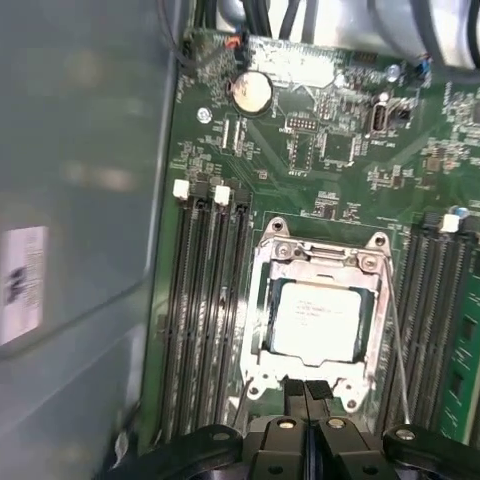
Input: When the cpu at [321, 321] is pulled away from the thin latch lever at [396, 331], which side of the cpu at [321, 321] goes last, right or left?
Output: Right.
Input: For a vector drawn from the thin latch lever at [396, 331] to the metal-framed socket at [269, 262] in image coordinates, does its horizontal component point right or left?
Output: Left.
